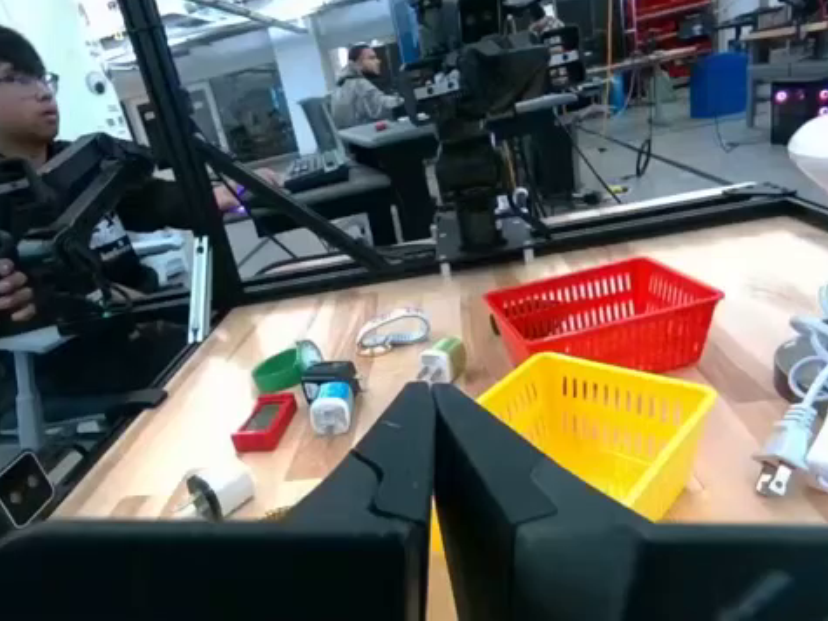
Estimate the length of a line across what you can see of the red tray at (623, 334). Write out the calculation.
Physical size ≈ 17.0 cm
Edge pixels: (488, 306), (711, 318)
Apparent size = √((711 − 488)² + (318 − 306)²) = 223 px
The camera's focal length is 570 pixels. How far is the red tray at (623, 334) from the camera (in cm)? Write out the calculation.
Depth = focal length × physical size / apparent size = 570 × 17.0 / 223 = 43.5 cm
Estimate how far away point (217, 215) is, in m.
0.77
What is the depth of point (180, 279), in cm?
85.8
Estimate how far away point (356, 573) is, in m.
0.04
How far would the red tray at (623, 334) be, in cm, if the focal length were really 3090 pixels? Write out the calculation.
Depth = focal length × physical size / apparent size = 3090 × 17.0 / 223 = 235.6 cm
